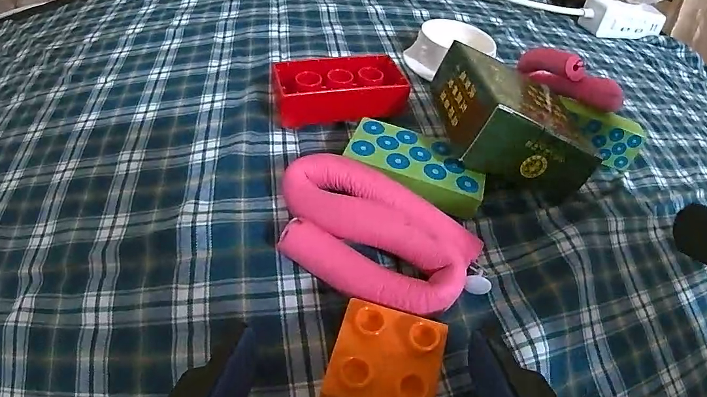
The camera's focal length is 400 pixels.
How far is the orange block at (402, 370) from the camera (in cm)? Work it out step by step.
True size ≈ 3.2 cm
Edge pixels: (331, 352), (441, 381)
Size in pixels = √((441 − 331)² + (381 − 352)²) = 114 px
Distance = focal length × true size / size in pixels = 400 × 3.2 / 114 = 11.2 cm
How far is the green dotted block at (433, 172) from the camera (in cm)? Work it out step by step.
True size ≈ 6.3 cm
Edge pixels: (355, 128), (482, 200)
Size in pixels = √((482 − 355)² + (200 − 128)²) = 146 px
Distance = focal length × true size / size in pixels = 400 × 6.3 / 146 = 17.3 cm
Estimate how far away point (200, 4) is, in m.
0.280
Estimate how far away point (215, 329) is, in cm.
12.7
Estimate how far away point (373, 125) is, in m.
0.178
